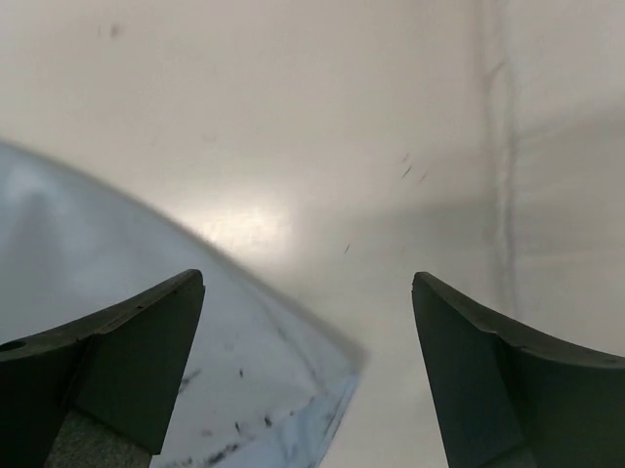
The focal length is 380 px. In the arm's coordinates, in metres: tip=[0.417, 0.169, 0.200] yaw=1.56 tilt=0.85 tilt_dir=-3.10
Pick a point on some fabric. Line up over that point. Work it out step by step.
Fabric: at (268, 387)
Spot straight below the gripper: (327, 249)
Gap right in the picture ≈ -0.052 m
Gap up in the picture ≈ -0.122 m
Picture right, in the arm's axes = (cos(yaw), sin(yaw)) = (cos(1.56), sin(1.56)) = (0.011, 1.000)
Picture up, in the arm's axes = (-sin(yaw), cos(yaw)) = (-1.000, 0.011)
Move = gap right × picture right + gap up × picture up = -0.052 × (0.011, 1.000) + (-0.122) × (-1.000, 0.011) = (0.121, -0.053) m
New position = tip + move = (0.417, 0.169) + (0.121, -0.053) = (0.538, 0.116) m
Length of the move = √(0.121² + (-0.053)²) = 0.132 m
Lined up already (within 0.02 m)? 0.132 ≥ 0.02, so no
